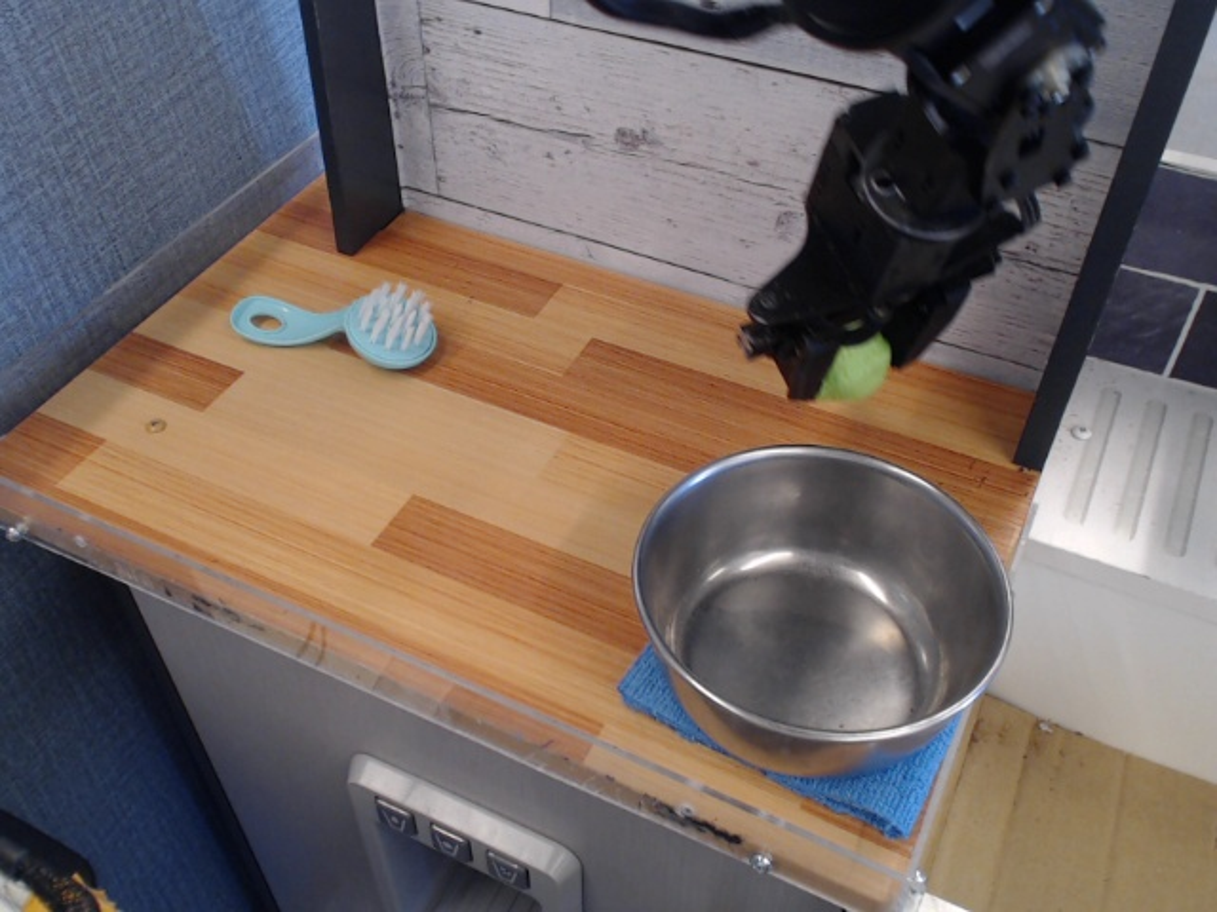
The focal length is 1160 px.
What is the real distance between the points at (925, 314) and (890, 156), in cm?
9.1
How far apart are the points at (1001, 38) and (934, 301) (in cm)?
16.0
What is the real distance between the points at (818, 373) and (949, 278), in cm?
5.6
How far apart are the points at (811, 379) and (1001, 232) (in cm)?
8.2
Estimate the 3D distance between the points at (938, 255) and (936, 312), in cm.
4.2
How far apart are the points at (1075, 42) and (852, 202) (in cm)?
10.2
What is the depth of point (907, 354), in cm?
44.4
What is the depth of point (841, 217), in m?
0.381
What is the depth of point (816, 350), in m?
0.397
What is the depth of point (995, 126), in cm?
31.8
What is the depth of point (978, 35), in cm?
26.2
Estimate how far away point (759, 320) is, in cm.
38.2
